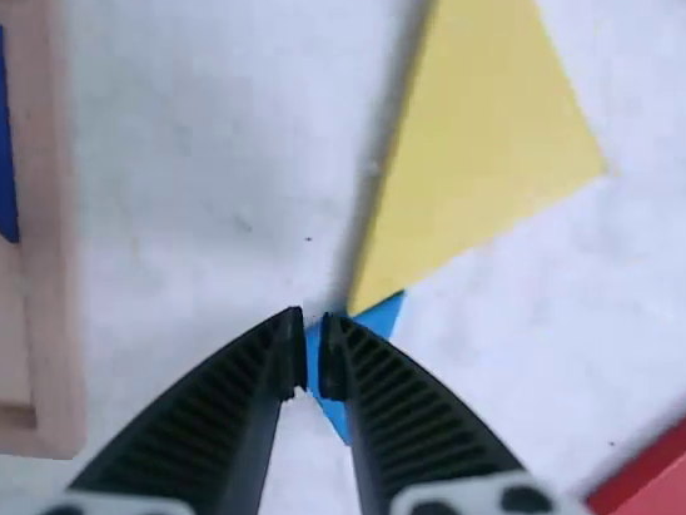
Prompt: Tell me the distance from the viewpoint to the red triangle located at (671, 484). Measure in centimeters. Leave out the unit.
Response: 14.7

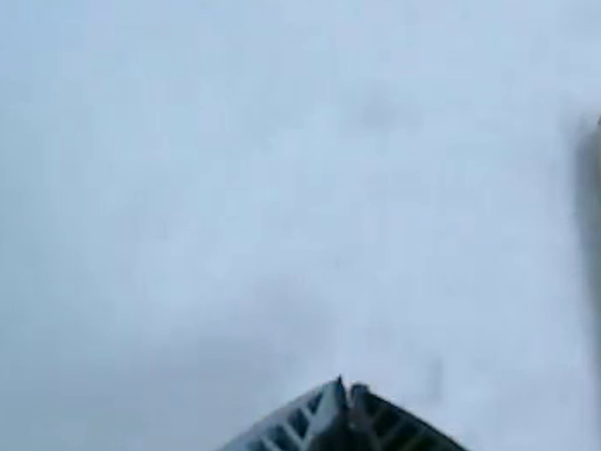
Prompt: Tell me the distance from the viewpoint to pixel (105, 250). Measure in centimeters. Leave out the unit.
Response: 17.0

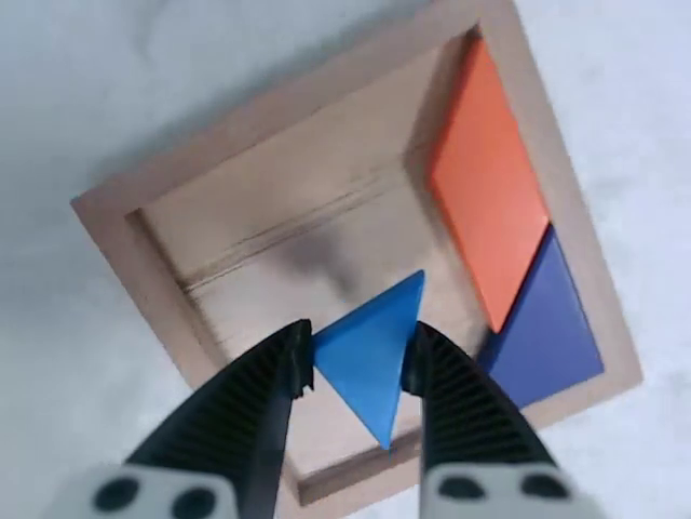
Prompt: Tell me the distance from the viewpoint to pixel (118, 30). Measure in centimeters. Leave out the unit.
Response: 11.5

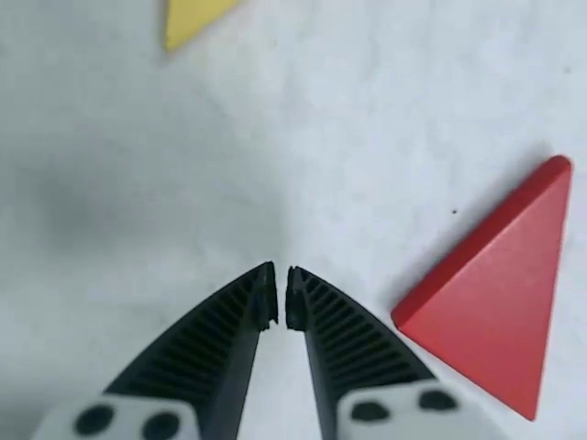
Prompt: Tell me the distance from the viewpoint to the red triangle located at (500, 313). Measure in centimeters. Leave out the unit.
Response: 12.3

